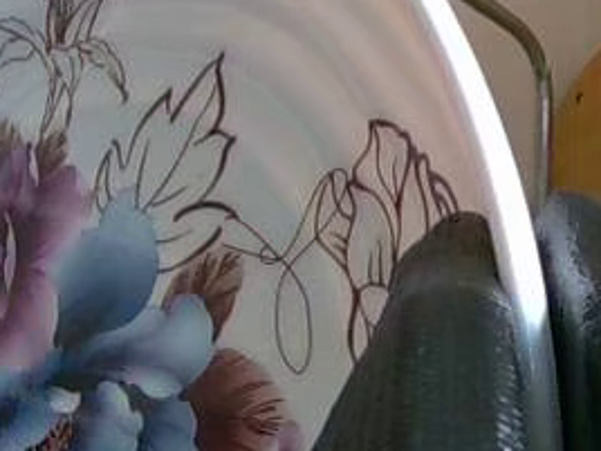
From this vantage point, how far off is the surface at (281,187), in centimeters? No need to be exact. Roughly 13 centimeters.
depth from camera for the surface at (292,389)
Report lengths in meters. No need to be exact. Somewhere near 0.13 meters.
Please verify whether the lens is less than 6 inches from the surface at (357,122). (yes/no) Yes
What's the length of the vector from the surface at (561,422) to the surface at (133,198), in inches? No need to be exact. Roughly 4 inches.
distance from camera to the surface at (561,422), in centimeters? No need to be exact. It's about 7 centimeters away.
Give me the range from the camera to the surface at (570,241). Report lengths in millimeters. 76 millimeters.
